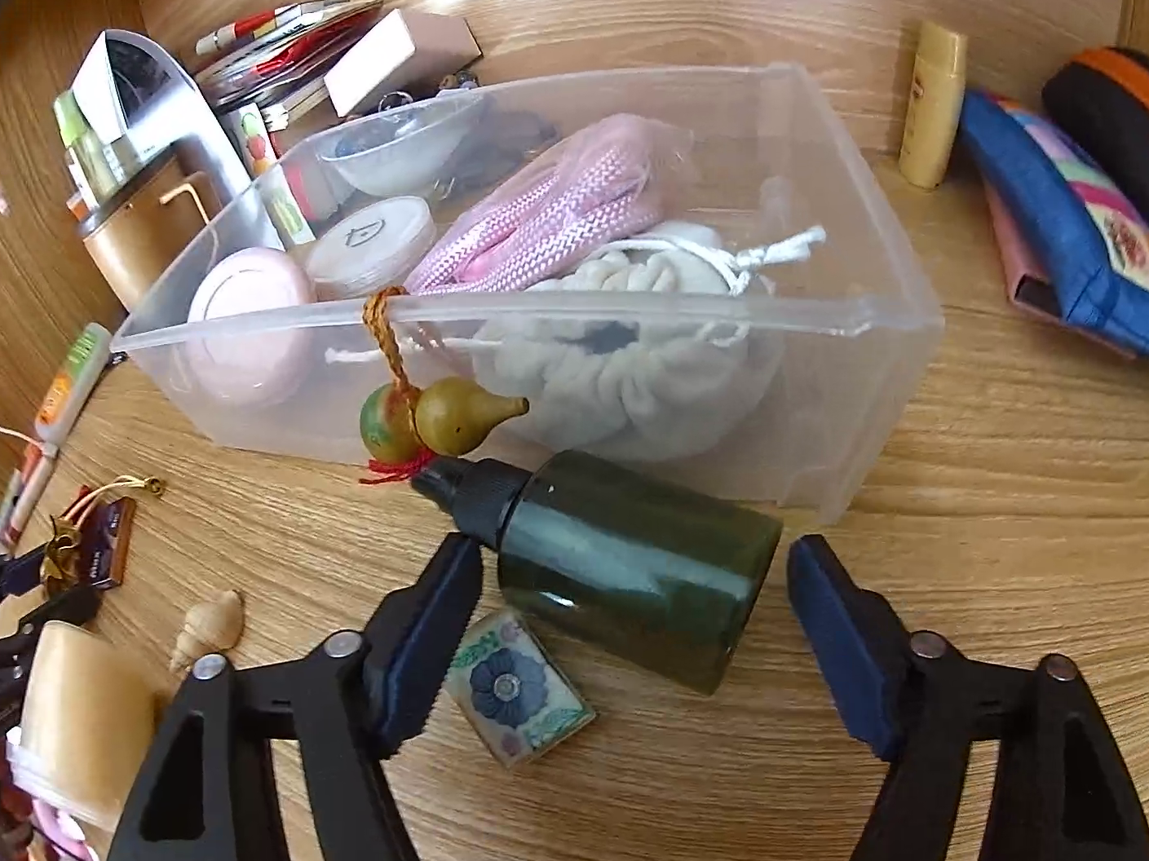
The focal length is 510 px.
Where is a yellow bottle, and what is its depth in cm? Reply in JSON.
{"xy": [941, 52], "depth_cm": 17.4}
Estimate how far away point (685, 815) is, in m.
0.091
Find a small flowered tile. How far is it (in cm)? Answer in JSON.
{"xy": [506, 686], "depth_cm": 10.3}
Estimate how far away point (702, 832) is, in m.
0.088
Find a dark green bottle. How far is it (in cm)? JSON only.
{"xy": [647, 567], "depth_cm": 9.6}
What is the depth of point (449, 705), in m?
0.111
